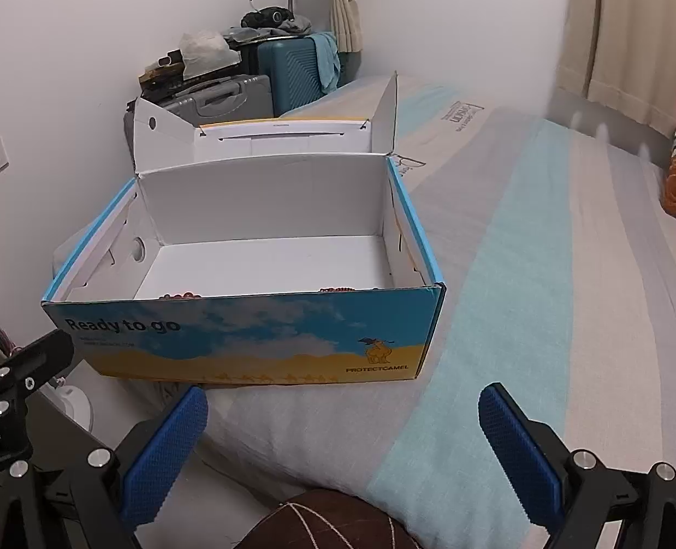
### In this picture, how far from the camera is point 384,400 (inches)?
Close to 11.0 in.

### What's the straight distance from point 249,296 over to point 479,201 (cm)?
Roughly 49.1 cm.

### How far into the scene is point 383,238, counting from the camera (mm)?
Roughly 458 mm from the viewpoint.

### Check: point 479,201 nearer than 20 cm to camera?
No

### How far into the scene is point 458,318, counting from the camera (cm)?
It's roughly 34.9 cm from the lens.

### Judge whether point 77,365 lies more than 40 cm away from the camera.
Yes

